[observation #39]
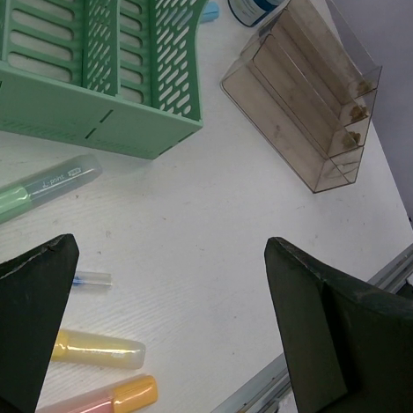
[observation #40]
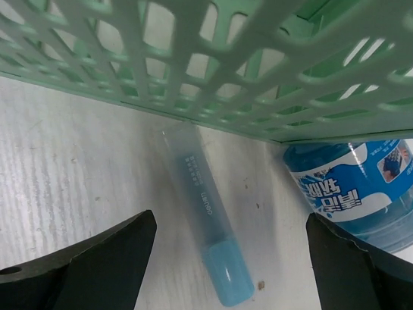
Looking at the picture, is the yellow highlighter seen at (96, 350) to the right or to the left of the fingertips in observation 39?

left

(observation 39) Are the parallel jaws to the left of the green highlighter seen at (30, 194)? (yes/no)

no

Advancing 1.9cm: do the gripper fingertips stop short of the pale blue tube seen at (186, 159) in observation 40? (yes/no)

yes

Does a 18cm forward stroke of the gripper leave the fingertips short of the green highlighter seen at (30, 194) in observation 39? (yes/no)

no

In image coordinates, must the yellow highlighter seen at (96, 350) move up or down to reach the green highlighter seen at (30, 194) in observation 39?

up

